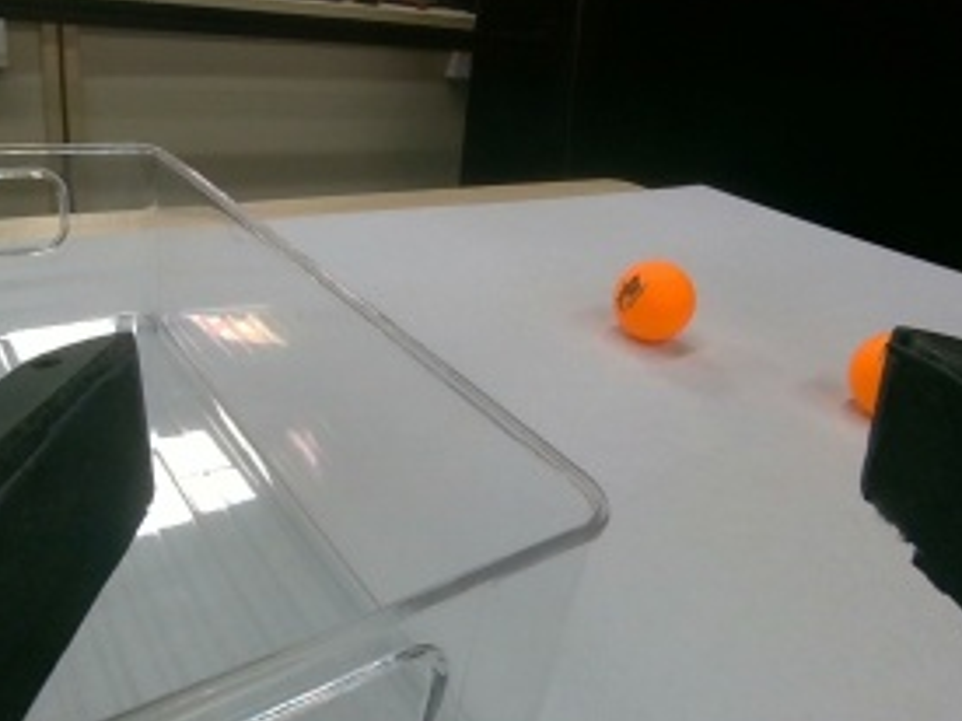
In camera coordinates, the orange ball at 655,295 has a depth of 36.2 cm.
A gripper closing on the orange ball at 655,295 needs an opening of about 3.8 cm.
